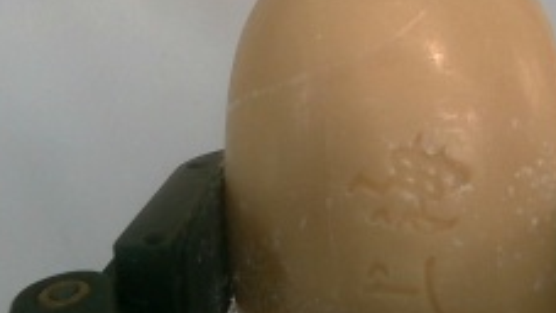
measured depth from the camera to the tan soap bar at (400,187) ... 7.2 centimeters
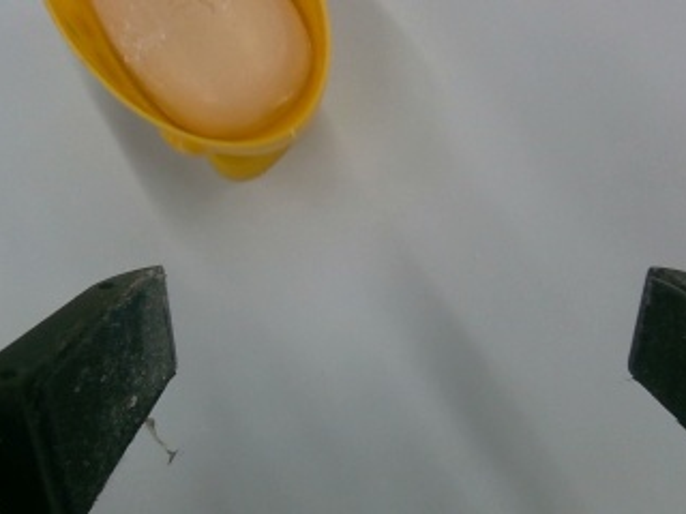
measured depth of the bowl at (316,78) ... 15.5 centimeters
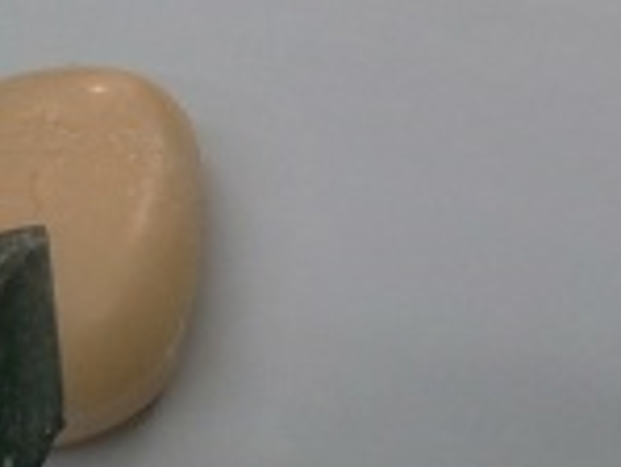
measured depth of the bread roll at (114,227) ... 14.8 centimeters
